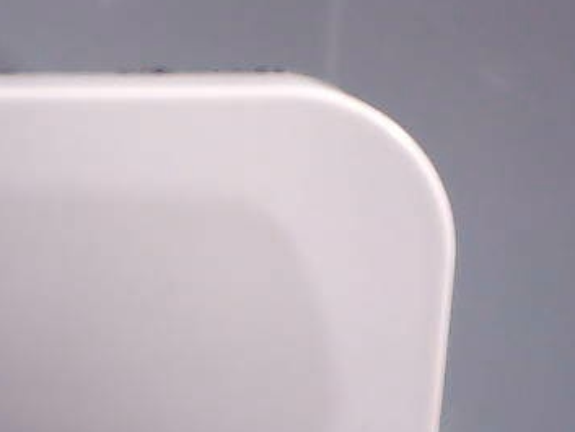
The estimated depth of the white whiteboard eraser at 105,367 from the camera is 7 cm.
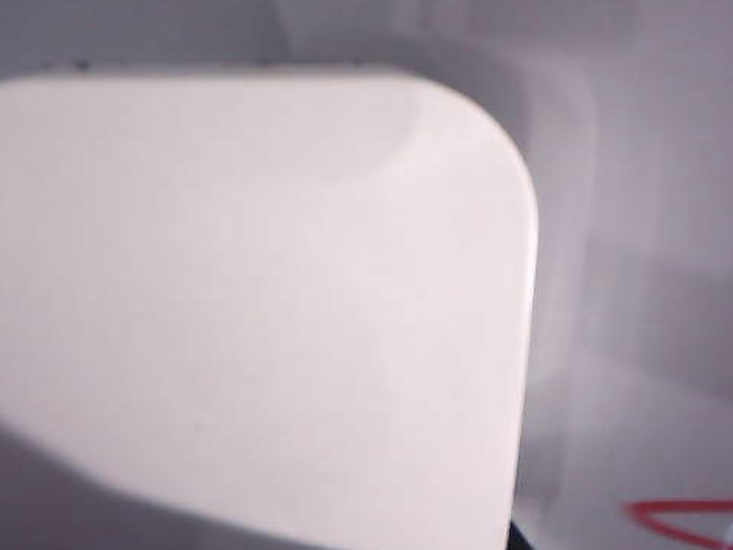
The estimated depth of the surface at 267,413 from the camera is 7 cm.
